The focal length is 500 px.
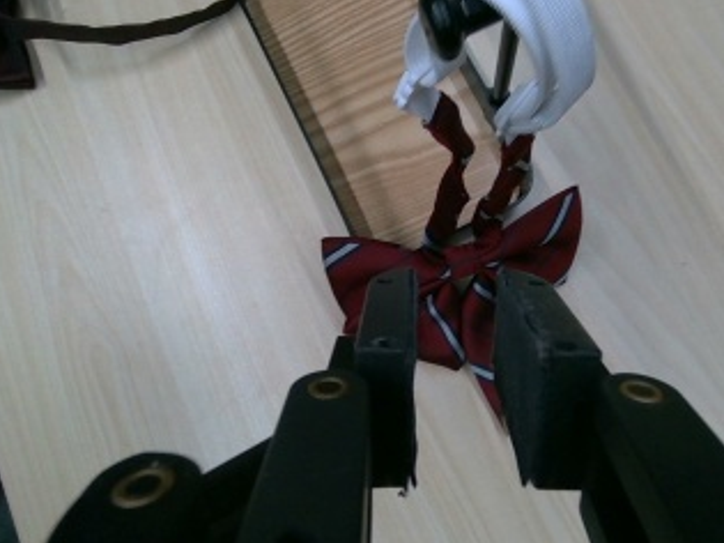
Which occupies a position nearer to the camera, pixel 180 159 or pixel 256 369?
pixel 256 369

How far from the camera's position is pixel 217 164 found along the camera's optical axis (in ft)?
0.991

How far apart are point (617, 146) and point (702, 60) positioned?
75 mm

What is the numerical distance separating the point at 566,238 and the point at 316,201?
140 mm

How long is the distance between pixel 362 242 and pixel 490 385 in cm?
10.2

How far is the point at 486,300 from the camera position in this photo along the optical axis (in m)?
0.250

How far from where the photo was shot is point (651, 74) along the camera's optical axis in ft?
0.914

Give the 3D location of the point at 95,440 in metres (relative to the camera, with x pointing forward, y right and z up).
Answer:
(0.286, -0.145, -0.093)

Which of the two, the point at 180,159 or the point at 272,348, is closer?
the point at 272,348

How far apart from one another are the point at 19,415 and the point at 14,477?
0.108ft

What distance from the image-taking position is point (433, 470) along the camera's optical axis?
0.263 m

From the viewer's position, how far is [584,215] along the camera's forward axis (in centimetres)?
27.2

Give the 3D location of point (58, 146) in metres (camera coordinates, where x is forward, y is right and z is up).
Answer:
(0.316, -0.181, 0.075)

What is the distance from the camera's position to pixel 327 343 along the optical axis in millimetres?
279

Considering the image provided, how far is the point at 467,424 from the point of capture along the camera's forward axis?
264mm

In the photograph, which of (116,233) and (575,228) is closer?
(575,228)

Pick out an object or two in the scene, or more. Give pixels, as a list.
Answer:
- red striped bow tie [460, 277]

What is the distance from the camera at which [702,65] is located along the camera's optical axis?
276 millimetres
